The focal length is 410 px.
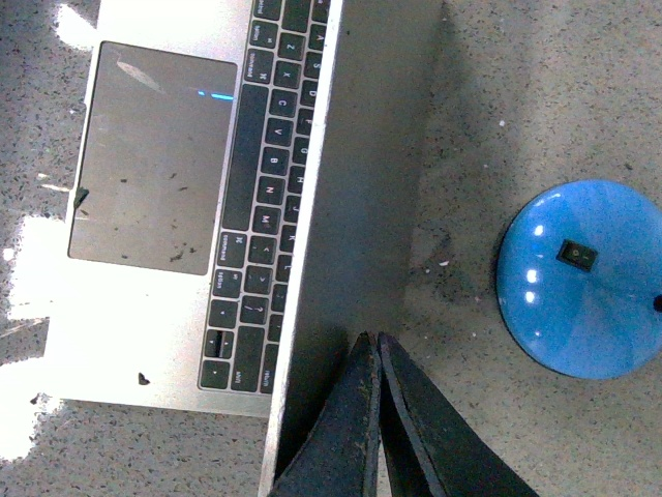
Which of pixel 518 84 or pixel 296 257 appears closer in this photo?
pixel 296 257

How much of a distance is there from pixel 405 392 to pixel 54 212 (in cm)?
26.4

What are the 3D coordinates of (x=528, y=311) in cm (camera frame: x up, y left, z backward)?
(-3.9, -13.2, -27.6)

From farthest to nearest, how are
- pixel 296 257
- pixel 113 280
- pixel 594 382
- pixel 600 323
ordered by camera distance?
1. pixel 594 382
2. pixel 600 323
3. pixel 113 280
4. pixel 296 257

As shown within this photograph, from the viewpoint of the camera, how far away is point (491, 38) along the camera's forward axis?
0.296 metres

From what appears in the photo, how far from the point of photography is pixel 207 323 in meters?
0.261

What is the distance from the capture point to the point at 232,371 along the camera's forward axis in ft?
0.859

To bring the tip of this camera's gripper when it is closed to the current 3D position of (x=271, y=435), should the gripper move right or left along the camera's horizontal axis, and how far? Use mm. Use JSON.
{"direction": "left", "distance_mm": 19}

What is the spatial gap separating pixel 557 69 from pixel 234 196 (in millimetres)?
253

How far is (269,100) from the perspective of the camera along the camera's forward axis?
269mm

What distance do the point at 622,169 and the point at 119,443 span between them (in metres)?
0.400

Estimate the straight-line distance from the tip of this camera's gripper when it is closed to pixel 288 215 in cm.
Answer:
17.7

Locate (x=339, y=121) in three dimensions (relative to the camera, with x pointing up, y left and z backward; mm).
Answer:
(27, -2, -84)

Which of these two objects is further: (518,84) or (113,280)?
(518,84)

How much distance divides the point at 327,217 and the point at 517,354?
0.259 meters

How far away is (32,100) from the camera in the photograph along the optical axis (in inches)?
10.03

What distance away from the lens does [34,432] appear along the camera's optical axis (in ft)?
0.821

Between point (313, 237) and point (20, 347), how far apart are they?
0.858 ft

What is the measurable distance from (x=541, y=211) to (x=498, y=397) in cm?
13.3

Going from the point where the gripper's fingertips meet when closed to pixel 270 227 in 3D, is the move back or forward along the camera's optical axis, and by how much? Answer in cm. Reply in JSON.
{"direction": "forward", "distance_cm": 16.6}

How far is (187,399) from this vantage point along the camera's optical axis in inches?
10.12

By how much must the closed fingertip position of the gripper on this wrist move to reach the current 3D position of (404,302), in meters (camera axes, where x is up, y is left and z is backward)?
(-0.011, -0.042, -0.182)

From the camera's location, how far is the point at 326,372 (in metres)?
0.093

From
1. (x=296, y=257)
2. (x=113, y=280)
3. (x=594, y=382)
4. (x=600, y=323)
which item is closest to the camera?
(x=296, y=257)

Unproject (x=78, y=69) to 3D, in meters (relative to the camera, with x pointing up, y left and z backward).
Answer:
(0.116, 0.161, -0.259)

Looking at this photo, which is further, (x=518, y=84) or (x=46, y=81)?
(x=518, y=84)

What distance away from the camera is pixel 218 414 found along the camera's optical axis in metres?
0.266
